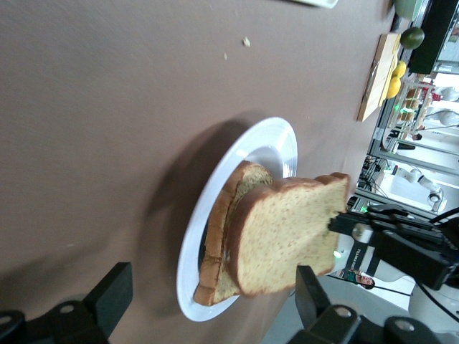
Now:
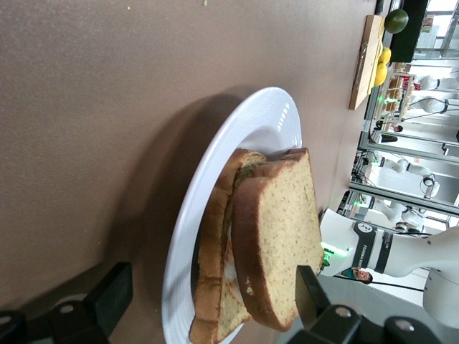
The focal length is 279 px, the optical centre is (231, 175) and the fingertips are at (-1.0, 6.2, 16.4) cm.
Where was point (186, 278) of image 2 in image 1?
[195, 255]
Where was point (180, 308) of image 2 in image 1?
[189, 276]
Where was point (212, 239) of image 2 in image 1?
[217, 229]
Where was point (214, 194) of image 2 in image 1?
[221, 195]
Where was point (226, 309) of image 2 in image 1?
[223, 282]
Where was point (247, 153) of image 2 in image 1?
[249, 164]
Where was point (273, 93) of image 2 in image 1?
[274, 121]
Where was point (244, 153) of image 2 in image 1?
[247, 165]
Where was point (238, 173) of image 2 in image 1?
[240, 180]
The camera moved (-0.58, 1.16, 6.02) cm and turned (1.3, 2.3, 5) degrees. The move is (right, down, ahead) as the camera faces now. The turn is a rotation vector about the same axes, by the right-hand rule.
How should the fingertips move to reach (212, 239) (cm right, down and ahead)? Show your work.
In image 1: (217, 229)
Lens distortion: small
Without the rotation = (217, 229) rotated by (-1.3, -2.3, -5) degrees = (211, 237)
Shift in y = 237 - 239 = -2 px, too small to triangulate
Estimated depth ≈ 18.7 cm
Right of the camera = (x - centre x) * depth / focal length = (212 - 231) * 18.7 / 279 = -1.3 cm
Down from the camera = (y - centre y) * depth / focal length = (239 - 175) * 18.7 / 279 = 4.3 cm
Offset = (right, down, depth) - fingertips = (-1.3, 4.3, 18.7) - (-1.0, 6.2, 16.4) = (-0.3, -1.9, 2.3) cm
Would the fingertips close on that exact spot? no
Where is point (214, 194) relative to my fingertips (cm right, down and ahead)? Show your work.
In image 1: (221, 195)
Lens distortion: small
Without the rotation = (221, 195) rotated by (-1.3, -2.3, -5) degrees = (212, 203)
Shift in y = 203 - 194 = 9 px, too small to triangulate
Estimated depth ≈ 19.1 cm
Right of the camera = (x - centre x) * depth / focal length = (214 - 231) * 19.1 / 279 = -1.2 cm
Down from the camera = (y - centre y) * depth / focal length = (194 - 175) * 19.1 / 279 = 1.3 cm
Offset = (right, down, depth) - fingertips = (-1.2, 1.3, 19.1) - (-1.0, 6.2, 16.4) = (-0.2, -4.9, 2.7) cm
Would the fingertips close on that exact spot? no
